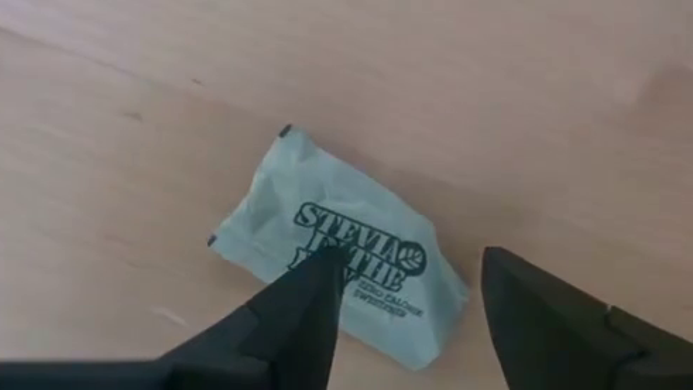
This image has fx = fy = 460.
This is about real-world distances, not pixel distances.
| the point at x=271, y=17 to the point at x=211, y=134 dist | 2.8 cm. |
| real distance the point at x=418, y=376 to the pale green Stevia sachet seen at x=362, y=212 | 4.6 cm. |
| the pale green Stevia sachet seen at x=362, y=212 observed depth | 9.7 cm. |
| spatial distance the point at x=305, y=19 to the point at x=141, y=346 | 8.1 cm. |
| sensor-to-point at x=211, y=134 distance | 9.9 cm. |
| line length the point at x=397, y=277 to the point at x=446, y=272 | 1.2 cm. |
